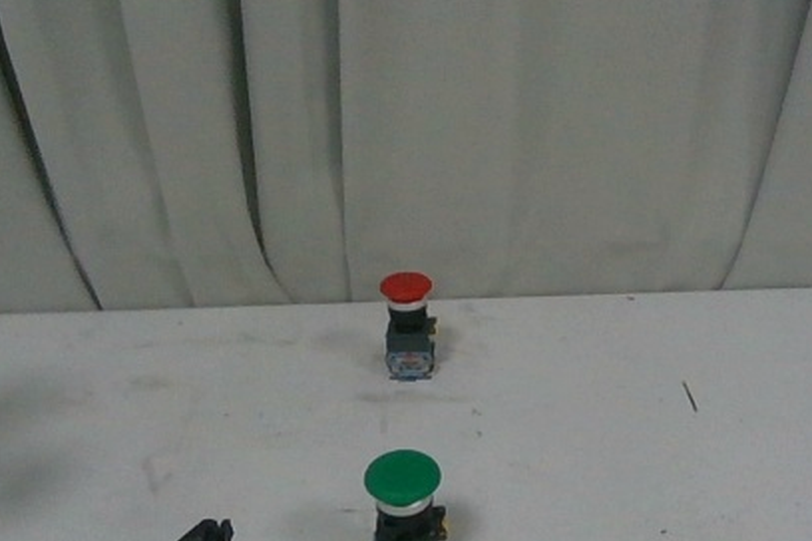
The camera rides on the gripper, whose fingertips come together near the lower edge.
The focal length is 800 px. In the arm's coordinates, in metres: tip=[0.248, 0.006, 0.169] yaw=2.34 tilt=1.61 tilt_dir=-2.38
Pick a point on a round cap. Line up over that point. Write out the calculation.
Round cap: at (401, 476)
Spot straight below the gripper: below the picture
Gap right in the picture ~ -0.041 m
Gap up in the picture ~ 0.242 m
Picture right, in the arm's axes = (cos(yaw), sin(yaw)) = (cos(2.34), sin(2.34)) = (-0.696, 0.718)
Picture up, in the arm's axes = (-sin(yaw), cos(yaw)) = (-0.718, -0.696)
Move = gap right * picture right + gap up * picture up = -0.041 * (-0.696, 0.718) + 0.242 * (-0.718, -0.696) = (-0.145, -0.198) m
New position = tip + move = (0.248, 0.006) + (-0.145, -0.198) = (0.103, -0.192) m
Length of the move = sqrt((-0.145)**2 + (-0.198)**2) = 0.245 m
Lined up before the move (within 0.02 m)? 0.245 >= 0.02, so no
